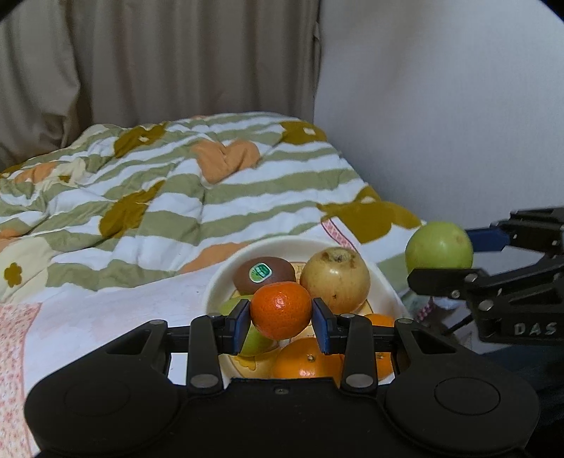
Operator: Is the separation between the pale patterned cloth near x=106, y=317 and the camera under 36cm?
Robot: yes
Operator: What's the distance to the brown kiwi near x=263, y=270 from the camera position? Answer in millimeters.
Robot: Somewhere near 255mm.
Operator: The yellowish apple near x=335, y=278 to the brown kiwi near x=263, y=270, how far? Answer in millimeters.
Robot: Approximately 69mm.
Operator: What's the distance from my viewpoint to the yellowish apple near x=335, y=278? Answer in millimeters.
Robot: Somewhere near 241mm.
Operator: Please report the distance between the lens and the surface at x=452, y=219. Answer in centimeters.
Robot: Around 66.7cm.
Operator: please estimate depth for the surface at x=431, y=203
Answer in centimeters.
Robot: I'd estimate 73.3cm.
